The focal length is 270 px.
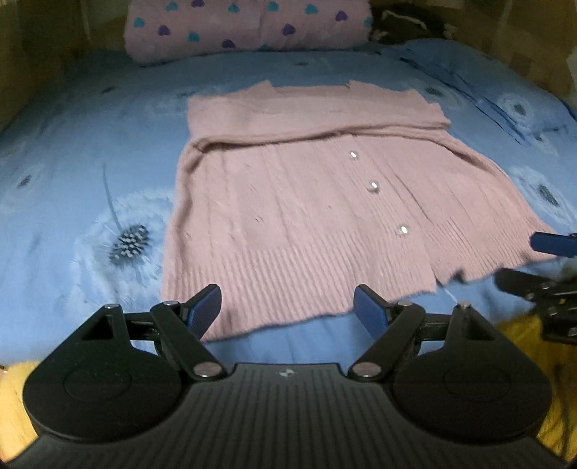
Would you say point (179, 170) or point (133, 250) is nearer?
point (133, 250)

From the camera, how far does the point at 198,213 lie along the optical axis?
0.25 metres

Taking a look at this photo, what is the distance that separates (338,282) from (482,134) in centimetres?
47.4

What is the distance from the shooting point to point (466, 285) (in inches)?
7.97

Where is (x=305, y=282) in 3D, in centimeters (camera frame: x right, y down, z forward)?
(1.3, 4.2, 20.5)

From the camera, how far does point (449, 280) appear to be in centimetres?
20.7

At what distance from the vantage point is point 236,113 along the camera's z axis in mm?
362

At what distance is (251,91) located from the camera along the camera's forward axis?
18.67 inches

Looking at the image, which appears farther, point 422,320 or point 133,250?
point 133,250

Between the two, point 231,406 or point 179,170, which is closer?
point 231,406

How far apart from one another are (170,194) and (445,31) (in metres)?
1.49

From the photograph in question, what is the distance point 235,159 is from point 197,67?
57.9cm

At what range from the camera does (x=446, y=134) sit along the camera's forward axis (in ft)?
1.25

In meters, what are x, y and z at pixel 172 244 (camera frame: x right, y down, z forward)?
(-0.100, 0.014, 0.218)

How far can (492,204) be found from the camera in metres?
0.26

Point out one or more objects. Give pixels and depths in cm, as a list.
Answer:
- blue bedsheet (90, 173): 33.1 cm
- pink knitted cardigan (307, 201): 26.4 cm

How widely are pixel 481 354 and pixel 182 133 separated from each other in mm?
439

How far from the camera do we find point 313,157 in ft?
1.05
